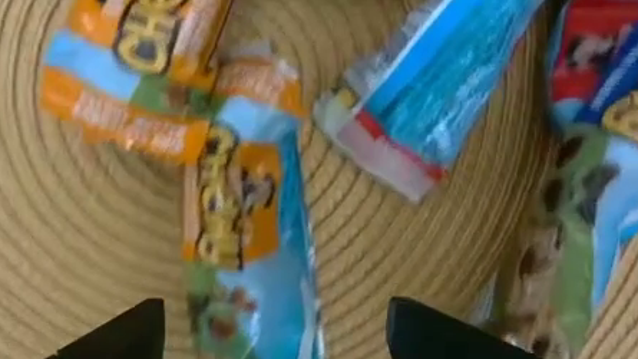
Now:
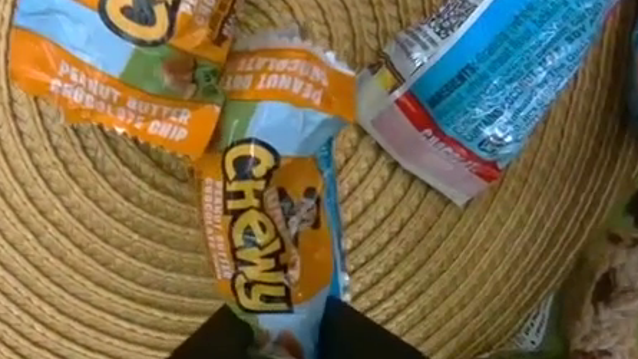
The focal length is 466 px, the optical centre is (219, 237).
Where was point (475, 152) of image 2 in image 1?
[421, 156]
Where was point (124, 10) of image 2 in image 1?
[132, 50]
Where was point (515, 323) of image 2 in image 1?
[470, 303]
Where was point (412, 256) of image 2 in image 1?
[377, 247]
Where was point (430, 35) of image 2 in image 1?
[379, 62]
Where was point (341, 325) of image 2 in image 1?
on the gripper
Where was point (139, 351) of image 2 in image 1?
hidden
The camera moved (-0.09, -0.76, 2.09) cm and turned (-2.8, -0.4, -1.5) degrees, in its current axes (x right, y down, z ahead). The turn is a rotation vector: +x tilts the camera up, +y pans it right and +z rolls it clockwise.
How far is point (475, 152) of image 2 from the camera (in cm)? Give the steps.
Match in image 1: (421, 156)
Lens distortion: small
Without the rotation = (421, 156) rotated by (2.8, 0.4, 1.5) degrees = (429, 137)
Shift in x = 429 − 475 = -46 px
Pixels from centre = 429 − 219 = 210 px
Depth = (focal length × move right − pixels from centre × move ahead) / shift = (466 × (-0.09) − 210 × 2.09) / (-46) = (-41.94 − 438.9) / (-46) = -480.84 / (-46) = 10.5 cm
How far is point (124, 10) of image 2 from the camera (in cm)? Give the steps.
Match in image 1: (132, 50)
Lens distortion: small
Without the rotation = (132, 50) rotated by (2.8, 0.4, 1.5) degrees = (139, 21)
Shift in x = 139 − 124 = 15 px
Pixels from centre = 139 − 219 = -80 px
Depth = (focal length × move right − pixels from centre × move ahead) / shift = (466 × (-0.09) − (-80) × 2.09) / 15 = (-41.94 − (-167.2)) / 15 = 125.26 / 15 = 8.4 cm
